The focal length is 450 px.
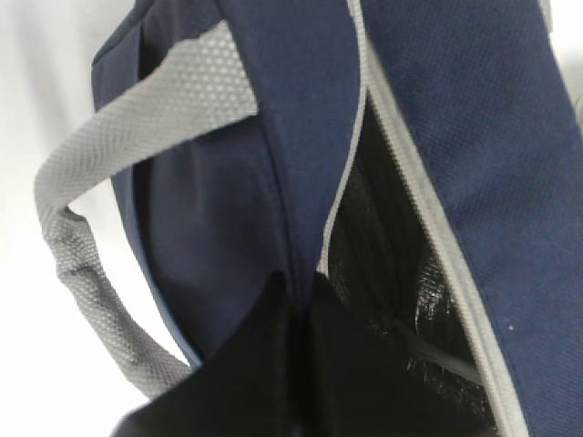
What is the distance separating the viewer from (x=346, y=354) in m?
0.078

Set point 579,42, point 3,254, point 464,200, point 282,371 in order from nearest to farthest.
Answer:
point 282,371
point 464,200
point 3,254
point 579,42

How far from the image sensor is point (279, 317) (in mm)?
92

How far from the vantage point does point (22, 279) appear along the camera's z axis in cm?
26.0

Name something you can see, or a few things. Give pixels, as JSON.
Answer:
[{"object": "grey handle", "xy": [138, 119]}]

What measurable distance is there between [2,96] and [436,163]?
0.261 meters

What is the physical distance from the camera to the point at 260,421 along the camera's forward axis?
5.6 centimetres

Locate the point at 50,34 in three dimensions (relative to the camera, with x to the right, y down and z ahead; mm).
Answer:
(-144, -101, 270)

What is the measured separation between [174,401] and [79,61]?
10.45 inches

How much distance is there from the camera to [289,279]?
0.355ft

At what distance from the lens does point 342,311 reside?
9.5 cm

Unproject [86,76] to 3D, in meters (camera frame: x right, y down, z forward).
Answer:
(-0.124, -0.077, 0.274)

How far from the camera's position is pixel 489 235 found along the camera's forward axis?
10.6 cm

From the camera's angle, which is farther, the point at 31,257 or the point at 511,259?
the point at 31,257

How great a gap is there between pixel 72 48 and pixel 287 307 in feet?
0.814

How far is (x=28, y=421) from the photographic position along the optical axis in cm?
25.9

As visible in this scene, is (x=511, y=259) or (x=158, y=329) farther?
(x=158, y=329)

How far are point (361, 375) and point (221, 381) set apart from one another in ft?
0.072
